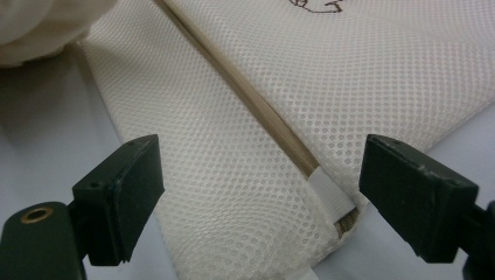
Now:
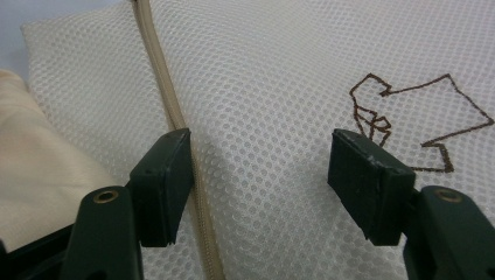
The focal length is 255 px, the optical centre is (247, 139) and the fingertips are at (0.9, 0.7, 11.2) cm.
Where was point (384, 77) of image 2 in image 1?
out of view
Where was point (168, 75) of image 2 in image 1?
[176, 5]
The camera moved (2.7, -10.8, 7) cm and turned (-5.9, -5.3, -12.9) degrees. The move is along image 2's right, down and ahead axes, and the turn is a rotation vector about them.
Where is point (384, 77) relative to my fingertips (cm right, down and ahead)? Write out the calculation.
Match in image 1: out of view, so can't triangulate
Estimated depth ≈ 14.1 cm
Right of the camera = (x - centre x) × depth / focal length = (384 - 247) × 14.1 / 255 = 7.6 cm
Down from the camera = (y - centre y) × depth / focal length = (77 - 139) × 14.1 / 255 = -3.4 cm
Offset = (right, down, depth) - fingertips = (7.6, -3.4, 14.1) - (0.9, 0.7, 11.2) = (6.7, -4.1, 2.9) cm
Between the fingers? no
